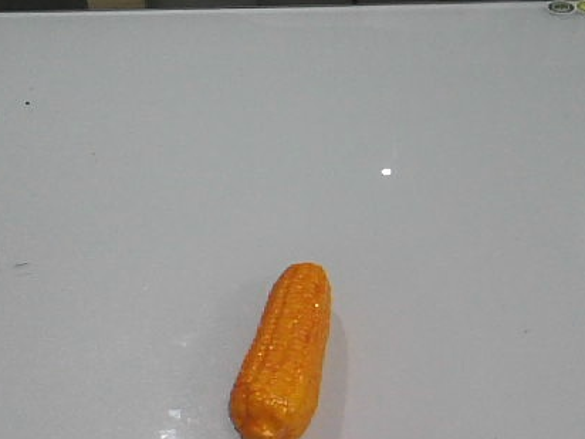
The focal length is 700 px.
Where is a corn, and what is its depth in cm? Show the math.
Pixel: (276, 389)
Edge pixels: (253, 342), (321, 368)
Apparent size = sqrt((321 - 253)**2 + (368 - 342)**2) = 73 px
True size ~ 4.1 cm
Depth = focal length * true size / apparent size = 700 * 4.1 / 73 = 39.3 cm
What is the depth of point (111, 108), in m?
0.64
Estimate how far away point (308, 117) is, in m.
0.61
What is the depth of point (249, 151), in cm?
58.3
